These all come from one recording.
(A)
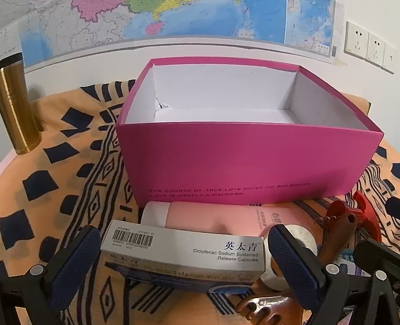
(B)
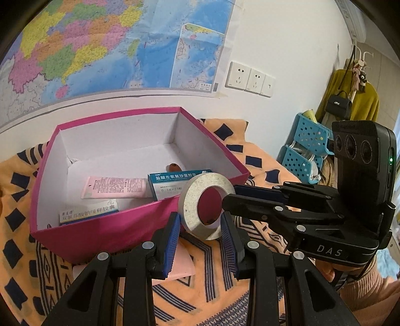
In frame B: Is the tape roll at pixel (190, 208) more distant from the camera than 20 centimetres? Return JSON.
{"result": false}

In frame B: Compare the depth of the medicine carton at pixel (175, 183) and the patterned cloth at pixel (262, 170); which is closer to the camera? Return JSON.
{"result": "medicine carton"}

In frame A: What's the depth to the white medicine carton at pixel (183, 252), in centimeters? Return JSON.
{"result_cm": 11.8}

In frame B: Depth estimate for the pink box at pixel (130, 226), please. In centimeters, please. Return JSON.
{"result_cm": 14.7}

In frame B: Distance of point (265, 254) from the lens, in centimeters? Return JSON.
{"result_cm": 6.9}

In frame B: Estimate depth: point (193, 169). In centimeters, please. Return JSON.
{"result_cm": 35.1}

